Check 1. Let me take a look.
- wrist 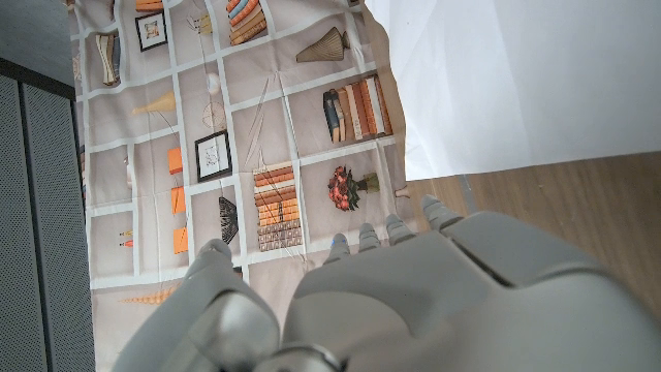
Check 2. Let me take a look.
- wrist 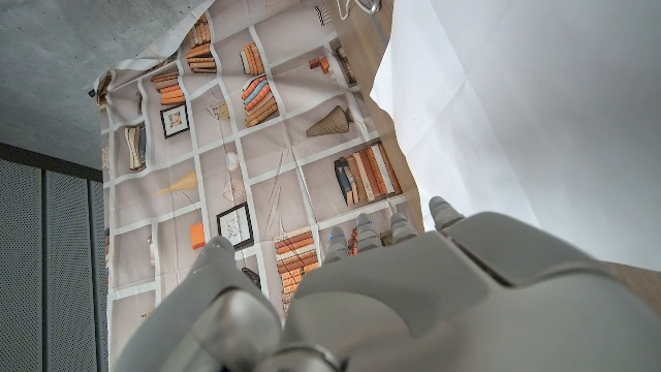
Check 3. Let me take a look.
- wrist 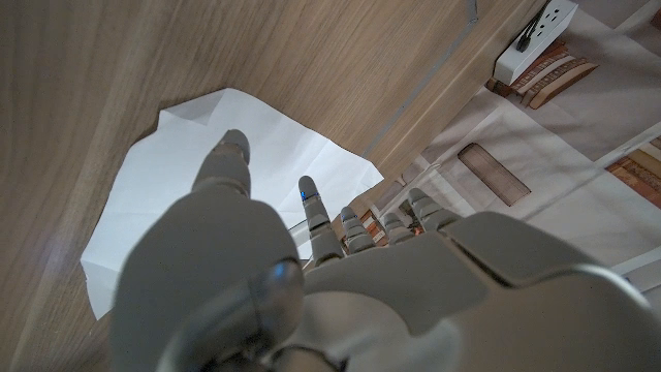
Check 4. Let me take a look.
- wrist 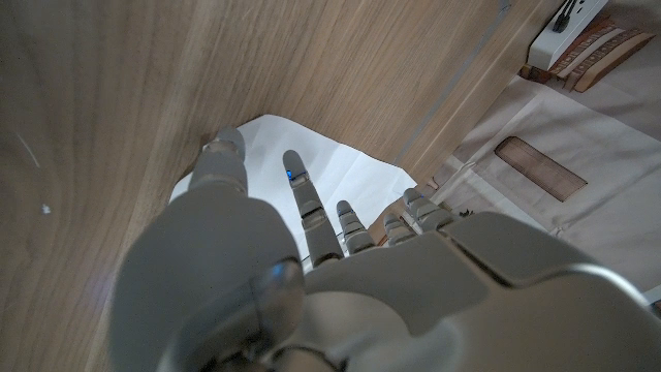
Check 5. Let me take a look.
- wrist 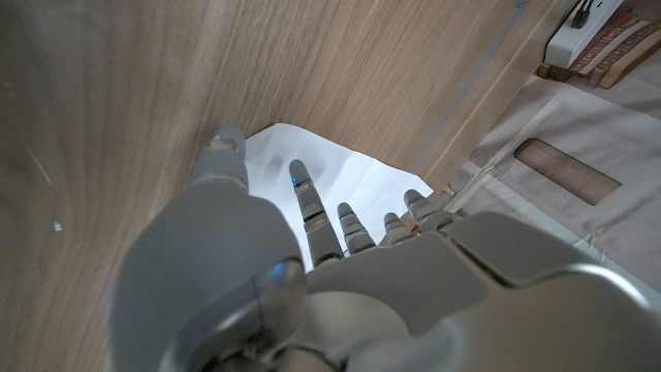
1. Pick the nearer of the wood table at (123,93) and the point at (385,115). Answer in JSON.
{"estimate": "wood table at (123,93)"}
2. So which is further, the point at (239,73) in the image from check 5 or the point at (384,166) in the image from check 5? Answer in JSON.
{"estimate": "point at (384,166) in the image from check 5"}
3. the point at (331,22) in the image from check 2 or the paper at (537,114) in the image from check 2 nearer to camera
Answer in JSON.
{"estimate": "paper at (537,114) in the image from check 2"}
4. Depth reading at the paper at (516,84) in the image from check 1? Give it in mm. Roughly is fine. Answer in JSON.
{"estimate_mm": 139}
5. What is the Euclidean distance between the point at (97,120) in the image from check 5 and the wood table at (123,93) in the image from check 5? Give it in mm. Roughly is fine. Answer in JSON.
{"estimate_mm": 20}
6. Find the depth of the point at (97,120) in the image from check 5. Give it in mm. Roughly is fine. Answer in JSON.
{"estimate_mm": 126}
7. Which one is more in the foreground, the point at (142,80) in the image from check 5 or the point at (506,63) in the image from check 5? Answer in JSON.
{"estimate": "point at (142,80) in the image from check 5"}
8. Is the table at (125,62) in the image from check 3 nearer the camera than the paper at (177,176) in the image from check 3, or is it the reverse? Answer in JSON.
{"estimate": "table"}
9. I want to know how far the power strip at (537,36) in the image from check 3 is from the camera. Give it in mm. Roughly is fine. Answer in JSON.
{"estimate_mm": 465}
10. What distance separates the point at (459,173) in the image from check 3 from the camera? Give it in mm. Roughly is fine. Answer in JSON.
{"estimate_mm": 582}
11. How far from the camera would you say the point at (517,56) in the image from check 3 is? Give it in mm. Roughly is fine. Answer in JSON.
{"estimate_mm": 481}
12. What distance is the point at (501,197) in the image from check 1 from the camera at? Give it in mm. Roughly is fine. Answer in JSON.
{"estimate_mm": 181}
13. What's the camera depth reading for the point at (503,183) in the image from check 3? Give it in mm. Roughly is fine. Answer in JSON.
{"estimate_mm": 529}
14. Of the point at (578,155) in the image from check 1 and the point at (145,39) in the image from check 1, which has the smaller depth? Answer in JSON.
{"estimate": "point at (578,155) in the image from check 1"}
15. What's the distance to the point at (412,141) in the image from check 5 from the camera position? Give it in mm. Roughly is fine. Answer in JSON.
{"estimate_mm": 354}
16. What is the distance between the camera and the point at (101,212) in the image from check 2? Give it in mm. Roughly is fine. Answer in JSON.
{"estimate_mm": 1345}
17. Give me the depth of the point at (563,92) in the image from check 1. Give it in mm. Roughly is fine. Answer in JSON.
{"estimate_mm": 112}
